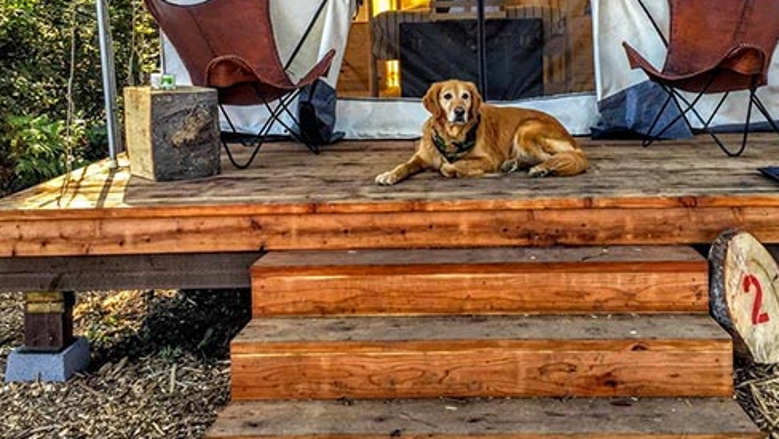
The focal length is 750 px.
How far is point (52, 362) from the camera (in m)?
2.576
